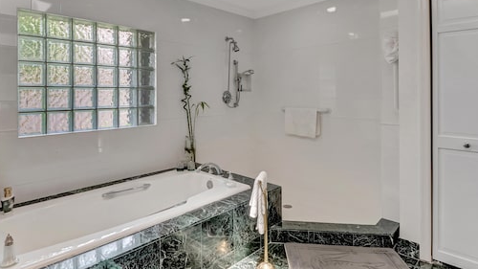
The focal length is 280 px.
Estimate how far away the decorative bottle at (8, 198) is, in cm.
183.1
